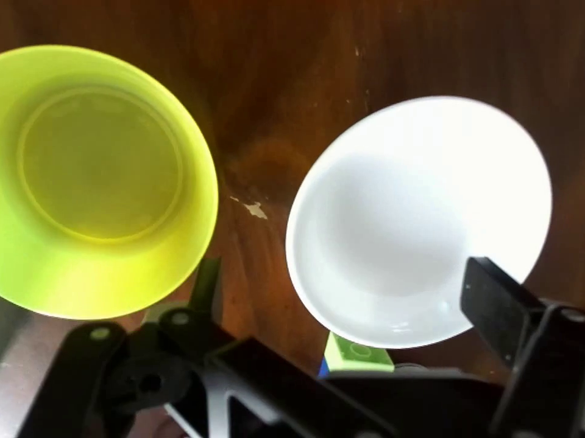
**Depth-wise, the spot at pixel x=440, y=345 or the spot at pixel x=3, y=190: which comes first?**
The spot at pixel x=3, y=190

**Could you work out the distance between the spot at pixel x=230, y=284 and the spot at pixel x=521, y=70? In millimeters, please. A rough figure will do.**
196 mm

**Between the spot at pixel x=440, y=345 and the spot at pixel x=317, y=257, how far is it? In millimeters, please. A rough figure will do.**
123 mm

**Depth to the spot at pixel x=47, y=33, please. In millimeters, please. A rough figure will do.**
200 mm

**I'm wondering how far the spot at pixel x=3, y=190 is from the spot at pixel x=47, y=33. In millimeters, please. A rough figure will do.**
78 mm

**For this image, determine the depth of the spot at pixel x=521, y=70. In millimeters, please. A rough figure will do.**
245 mm

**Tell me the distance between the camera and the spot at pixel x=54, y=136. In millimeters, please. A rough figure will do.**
215 mm

